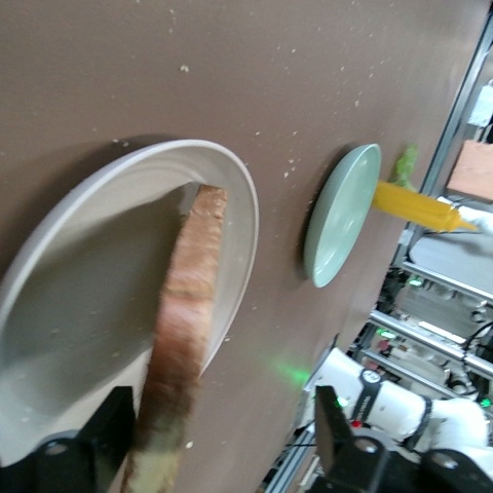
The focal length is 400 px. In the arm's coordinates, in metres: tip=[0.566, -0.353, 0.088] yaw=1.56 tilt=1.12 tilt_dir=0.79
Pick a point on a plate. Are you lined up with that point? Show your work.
Plate: pixel (73, 299)
Spot straight below the gripper: (82, 308)
Error right in the image ≈ -0.002 m
Error up in the image ≈ 0.009 m
Image right, in the arm's axes = (cos(yaw), sin(yaw)) = (cos(1.56), sin(1.56)) = (0.011, 1.000)
Image up, in the arm's axes = (-sin(yaw), cos(yaw)) = (-1.000, 0.011)
Move = error right · image right + error up · image up = -0.002 · (0.011, 1.000) + 0.009 · (-1.000, 0.011) = (-0.009, -0.002) m
Target = tip + move = (0.566, -0.353) + (-0.009, -0.002) = (0.557, -0.355) m
Length of the move = √((-0.009)² + (-0.002)²) = 0.009 m
Lined up (within 0.02 m)? 0.009 < 0.02, so yes
